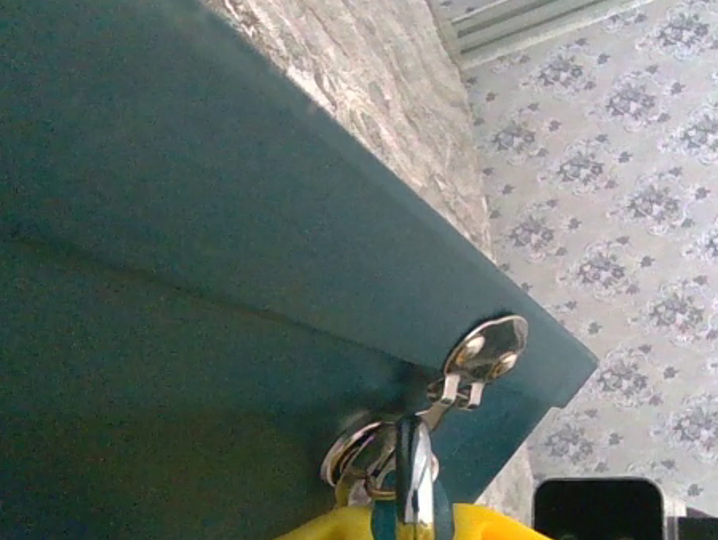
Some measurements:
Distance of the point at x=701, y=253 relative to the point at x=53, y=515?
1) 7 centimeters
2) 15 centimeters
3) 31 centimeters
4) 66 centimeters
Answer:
4
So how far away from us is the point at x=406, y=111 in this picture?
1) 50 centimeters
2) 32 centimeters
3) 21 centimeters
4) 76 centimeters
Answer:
1
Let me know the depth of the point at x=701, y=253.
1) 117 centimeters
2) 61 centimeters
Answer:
2
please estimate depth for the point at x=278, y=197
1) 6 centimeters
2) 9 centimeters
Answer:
1
